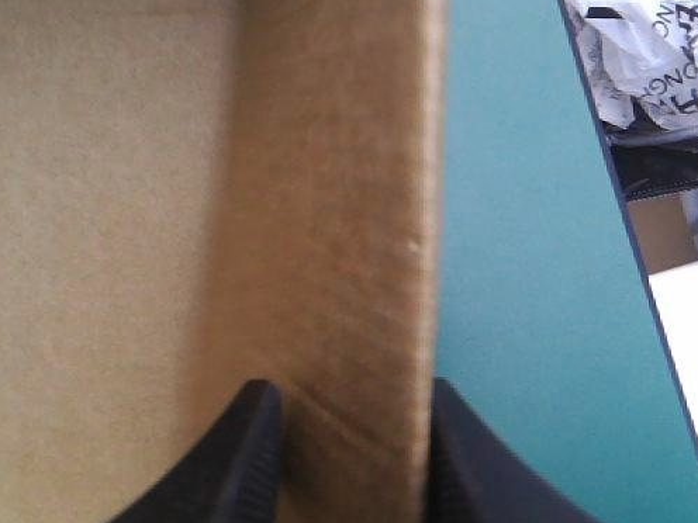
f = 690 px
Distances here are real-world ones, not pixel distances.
How far is pixel (693, 297) to pixel (586, 205)?

12.5cm

What depth would a depth sensor at the camera report for pixel (484, 491)?

8.4cm

What is the distance between the camera and pixel (504, 37)?

23.7cm

How far does pixel (515, 35) sit from pixel (484, 491)?

18.9cm

distance camera pixel (486, 478)

8.7cm

What's the z-distance of pixel (586, 205) from the camera?

23.7cm

Straight-line distance, pixel (504, 37) to pixel (486, 478)?

18.5cm

